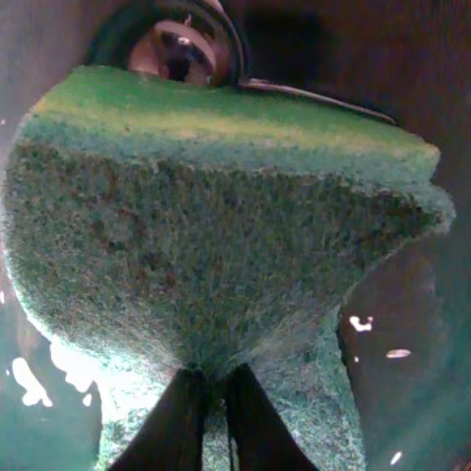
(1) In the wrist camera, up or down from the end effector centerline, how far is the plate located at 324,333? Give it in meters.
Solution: I can't answer that: there isn't a plate in the photo.
